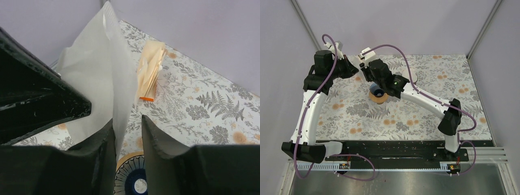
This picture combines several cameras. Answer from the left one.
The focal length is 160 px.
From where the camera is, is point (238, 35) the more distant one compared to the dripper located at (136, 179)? yes
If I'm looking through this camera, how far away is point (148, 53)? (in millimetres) Somewhere near 477 mm.
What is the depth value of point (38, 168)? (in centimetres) I'd say 3.1 cm.
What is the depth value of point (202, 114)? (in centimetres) Close to 49.9 cm.
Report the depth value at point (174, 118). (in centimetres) Roughly 48.9 cm from the viewpoint.
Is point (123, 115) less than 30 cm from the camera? yes
